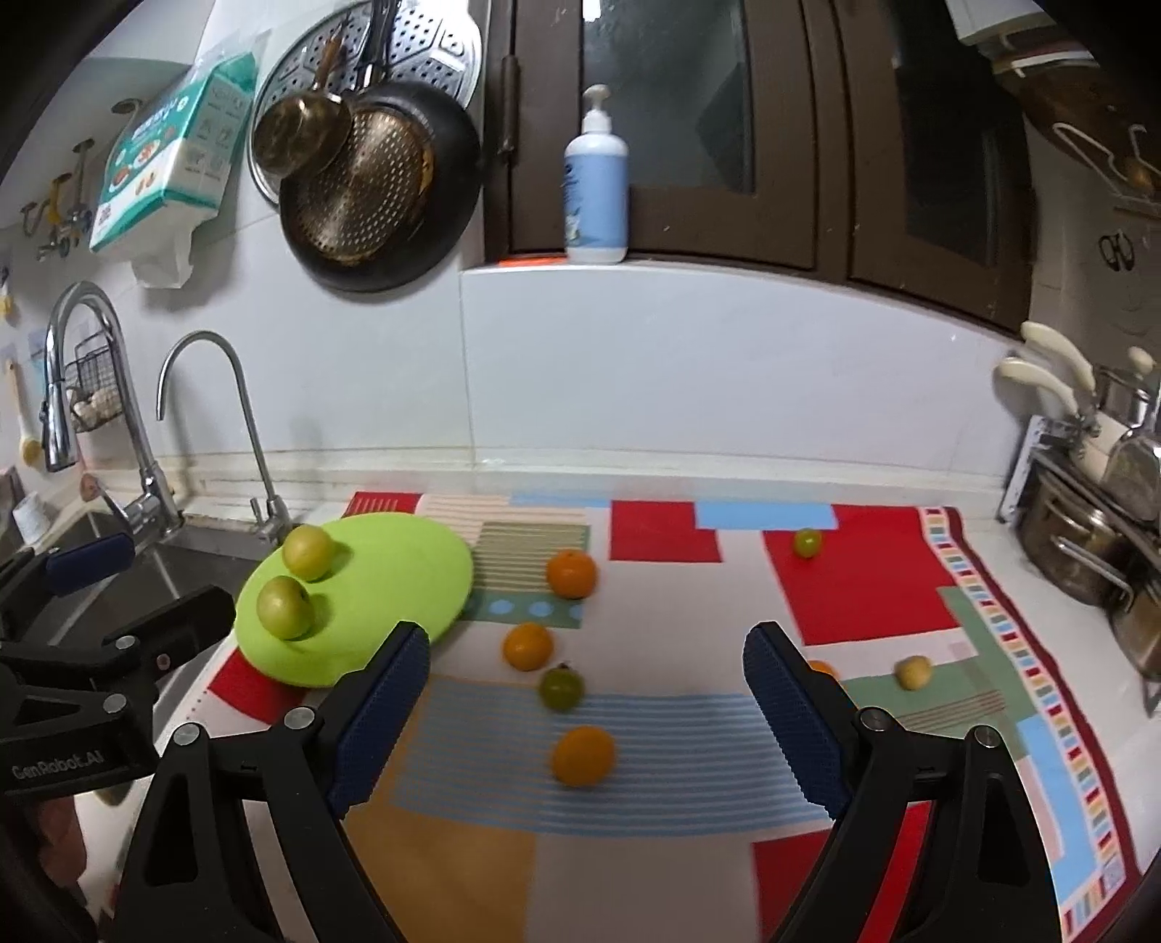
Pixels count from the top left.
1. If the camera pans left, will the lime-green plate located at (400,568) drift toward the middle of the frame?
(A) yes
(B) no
(A)
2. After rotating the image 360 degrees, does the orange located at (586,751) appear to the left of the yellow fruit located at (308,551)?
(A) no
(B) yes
(A)
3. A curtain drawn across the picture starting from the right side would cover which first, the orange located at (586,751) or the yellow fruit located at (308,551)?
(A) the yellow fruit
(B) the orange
(B)
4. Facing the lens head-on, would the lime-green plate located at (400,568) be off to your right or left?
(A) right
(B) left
(A)
